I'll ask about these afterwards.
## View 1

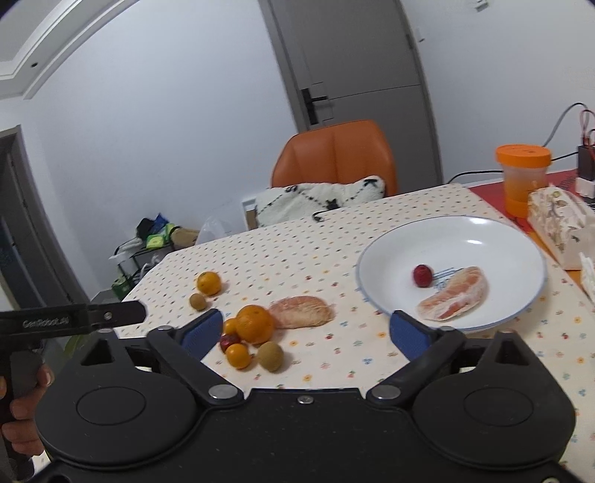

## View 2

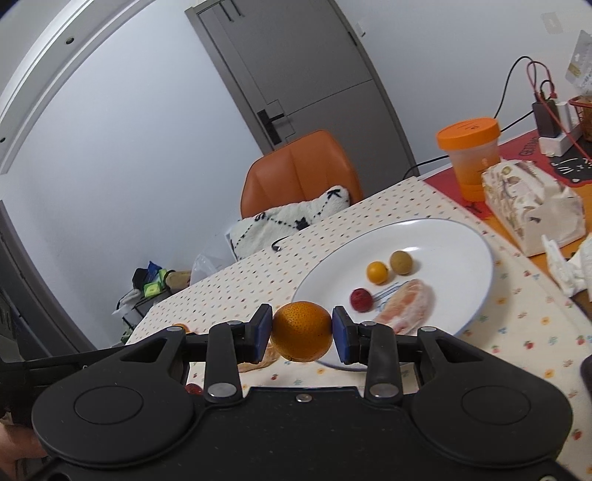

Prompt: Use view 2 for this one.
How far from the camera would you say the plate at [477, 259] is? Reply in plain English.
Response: 20.5cm or so.

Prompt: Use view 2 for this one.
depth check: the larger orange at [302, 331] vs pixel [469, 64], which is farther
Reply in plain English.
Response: My answer is pixel [469, 64].

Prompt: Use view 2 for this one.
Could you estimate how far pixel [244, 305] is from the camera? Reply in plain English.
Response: Close to 39.9cm.

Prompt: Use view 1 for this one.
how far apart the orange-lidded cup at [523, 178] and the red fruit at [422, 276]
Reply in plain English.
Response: I get 23.8cm.

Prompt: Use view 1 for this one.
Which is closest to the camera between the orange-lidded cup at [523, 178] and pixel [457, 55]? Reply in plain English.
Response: The nearer one is the orange-lidded cup at [523, 178].

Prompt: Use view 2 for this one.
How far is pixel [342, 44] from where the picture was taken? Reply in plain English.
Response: 132.8cm, roughly.

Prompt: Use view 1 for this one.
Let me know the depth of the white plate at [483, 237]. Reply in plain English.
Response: Its depth is about 28.1cm.

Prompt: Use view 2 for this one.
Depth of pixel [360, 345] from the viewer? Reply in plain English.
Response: About 9.3cm.

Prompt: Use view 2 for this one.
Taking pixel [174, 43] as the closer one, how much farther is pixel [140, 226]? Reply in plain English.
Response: Pixel [140, 226] sits 45.5cm further back.

